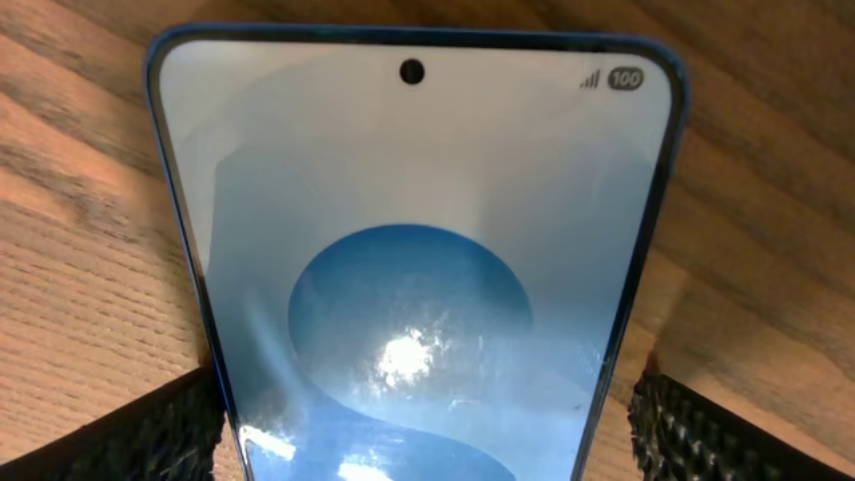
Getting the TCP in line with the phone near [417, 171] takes 0.1 cm to the left and 5.2 cm up.
